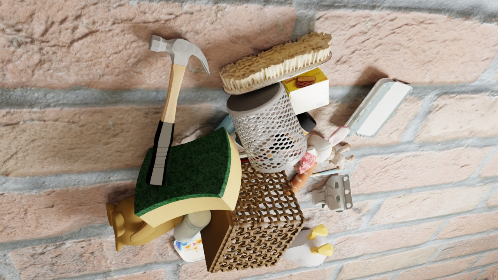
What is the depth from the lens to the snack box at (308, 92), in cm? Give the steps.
Opposite edges: (289, 97), (329, 82)
True span across the view ≈ 10.9 cm
Span in pixels = √((329 - 289)² + (97 - 82)²) = 43 px
Focal length ≈ 360 px
Depth = focal length · true span / span in pixels = 360 · 10.9 / 43 = 91.3 cm
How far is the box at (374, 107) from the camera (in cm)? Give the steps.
Opposite edges: (398, 80), (357, 135)
True span across the view ≈ 20.1 cm
Span in pixels = √((398 - 357)² + (135 - 80)²) = 69 px
Depth = focal length · true span / span in pixels = 360 · 20.1 / 69 = 104.9 cm
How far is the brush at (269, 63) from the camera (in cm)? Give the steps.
Opposite edges: (223, 84), (330, 44)
True span across the view ≈ 26.4 cm
Span in pixels = √((330 - 223)² + (84 - 44)²) = 114 px
Depth = focal length · true span / span in pixels = 360 · 26.4 / 114 = 83.4 cm
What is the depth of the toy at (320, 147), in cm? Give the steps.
Opposite edges: (301, 158), (353, 157)
True span across the view ≈ 14.8 cm
Span in pixels = √((353 - 301)² + (158 - 157)²) = 52 px
Depth = focal length · true span / span in pixels = 360 · 14.8 / 52 = 102.5 cm
